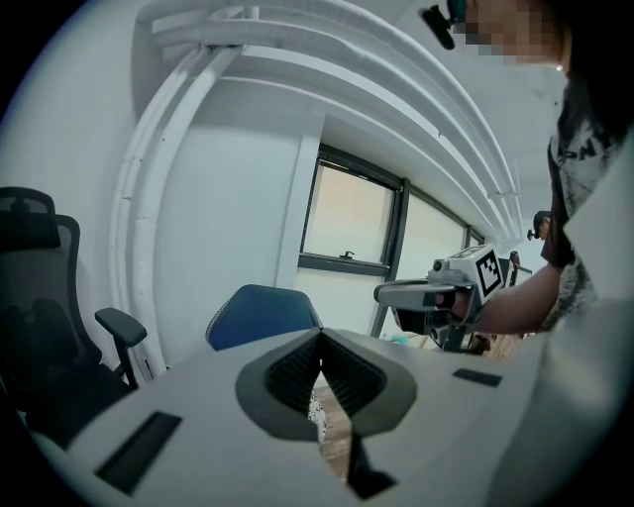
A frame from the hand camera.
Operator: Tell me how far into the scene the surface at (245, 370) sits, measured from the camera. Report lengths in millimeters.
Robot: 53 mm
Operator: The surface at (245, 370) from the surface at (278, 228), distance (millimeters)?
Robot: 703 mm
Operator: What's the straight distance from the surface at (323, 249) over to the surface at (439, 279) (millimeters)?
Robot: 981 mm
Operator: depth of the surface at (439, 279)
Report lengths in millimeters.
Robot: 199 mm
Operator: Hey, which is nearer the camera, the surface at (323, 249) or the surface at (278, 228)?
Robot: The surface at (278, 228)
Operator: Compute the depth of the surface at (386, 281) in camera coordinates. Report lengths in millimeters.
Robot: 1288 mm
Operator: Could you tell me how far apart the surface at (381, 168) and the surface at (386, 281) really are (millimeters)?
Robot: 1015 mm
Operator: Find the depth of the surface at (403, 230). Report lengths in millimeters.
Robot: 1236 mm
